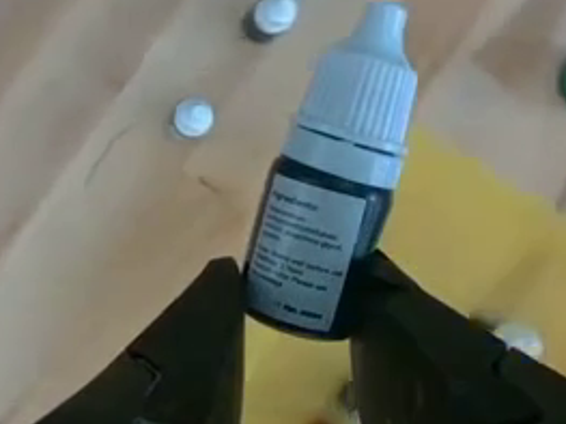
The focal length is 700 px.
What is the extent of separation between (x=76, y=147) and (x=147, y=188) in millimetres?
40

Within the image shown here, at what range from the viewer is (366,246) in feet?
0.330

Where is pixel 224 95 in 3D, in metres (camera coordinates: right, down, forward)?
(-0.030, -0.059, 0.354)

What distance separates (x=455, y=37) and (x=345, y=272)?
31.9cm

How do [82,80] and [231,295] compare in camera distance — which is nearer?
[231,295]

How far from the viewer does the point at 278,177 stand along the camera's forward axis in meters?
0.101

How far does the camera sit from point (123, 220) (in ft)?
1.123

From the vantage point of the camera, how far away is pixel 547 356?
1.329 feet

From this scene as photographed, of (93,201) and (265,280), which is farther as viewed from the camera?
(93,201)

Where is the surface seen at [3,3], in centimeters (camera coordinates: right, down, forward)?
(-13.5, -10.1, 32.4)

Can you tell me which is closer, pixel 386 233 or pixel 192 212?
pixel 192 212

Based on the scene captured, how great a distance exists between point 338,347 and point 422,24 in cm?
18.0

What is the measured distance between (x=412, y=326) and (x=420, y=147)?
0.308 meters

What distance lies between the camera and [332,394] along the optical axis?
14.64 inches

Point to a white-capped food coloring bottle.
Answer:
(328, 203)

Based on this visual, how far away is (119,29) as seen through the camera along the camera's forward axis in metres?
0.340

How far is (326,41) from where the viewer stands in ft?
1.209

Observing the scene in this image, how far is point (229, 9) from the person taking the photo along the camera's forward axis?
35.4 centimetres
